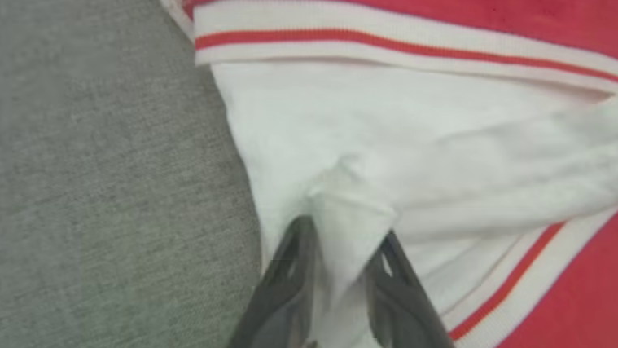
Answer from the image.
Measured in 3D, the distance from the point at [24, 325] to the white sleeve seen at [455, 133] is 140mm.
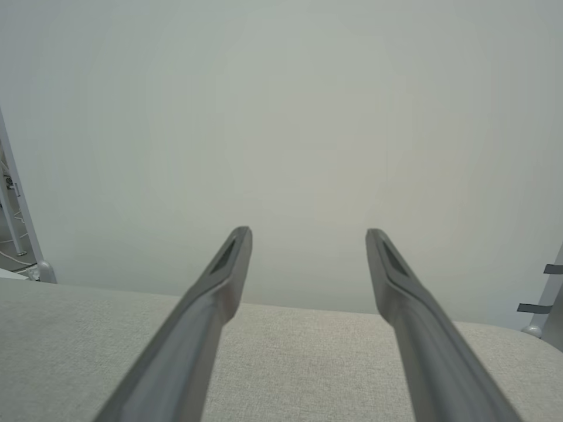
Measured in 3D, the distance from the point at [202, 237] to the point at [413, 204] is 440mm.
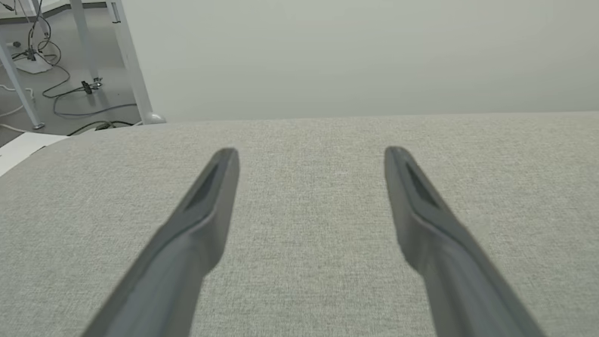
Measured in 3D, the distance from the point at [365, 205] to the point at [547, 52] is 492mm.
